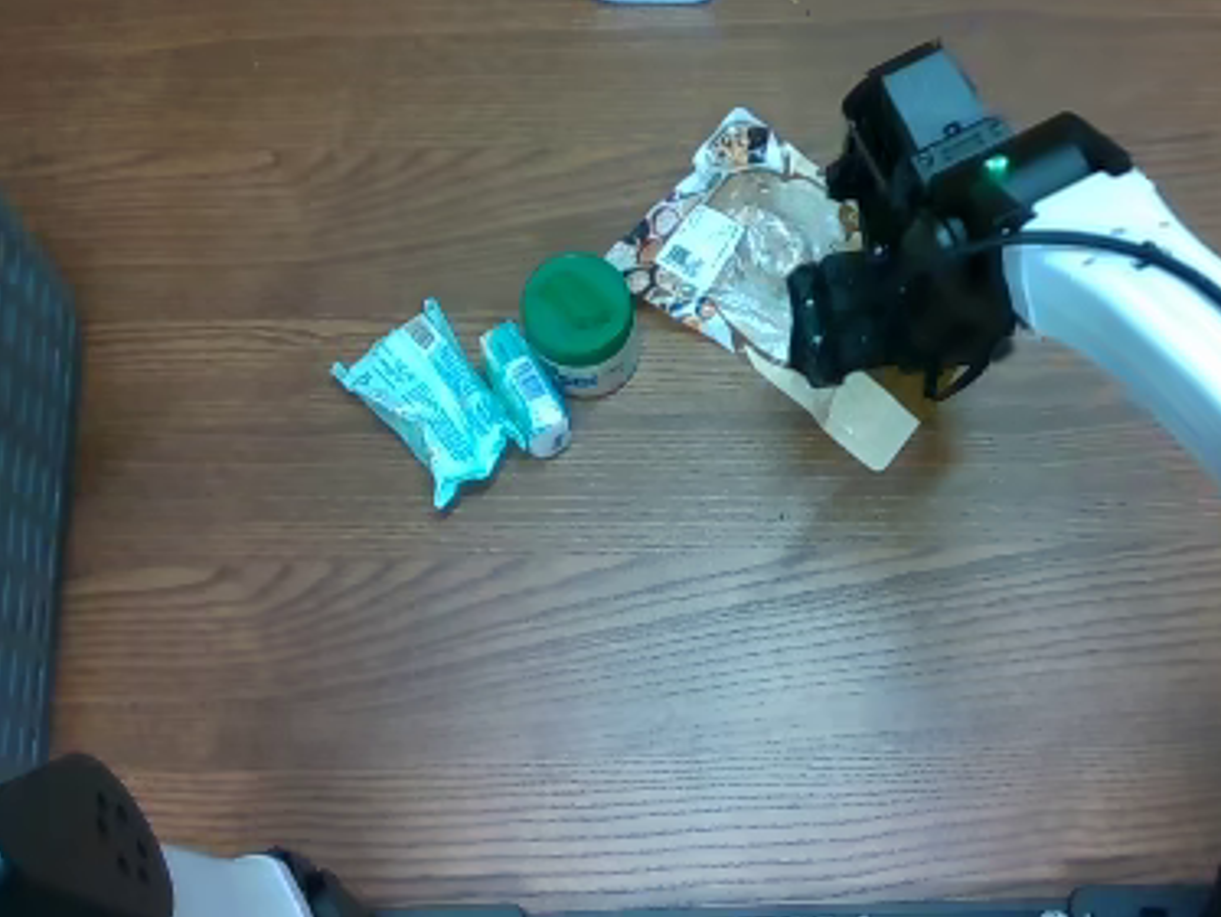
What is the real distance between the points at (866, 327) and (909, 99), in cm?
14.1
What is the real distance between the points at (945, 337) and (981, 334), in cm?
4.8
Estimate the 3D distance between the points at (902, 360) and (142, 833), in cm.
43.9
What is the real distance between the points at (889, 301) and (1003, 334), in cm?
8.0
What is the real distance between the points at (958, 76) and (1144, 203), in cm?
13.9
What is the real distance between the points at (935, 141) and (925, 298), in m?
0.085
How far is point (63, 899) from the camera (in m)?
0.409
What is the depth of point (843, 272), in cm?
79.1
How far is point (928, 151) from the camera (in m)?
0.687
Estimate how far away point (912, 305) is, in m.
0.747
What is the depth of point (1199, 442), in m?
0.536
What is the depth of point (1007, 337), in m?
0.807
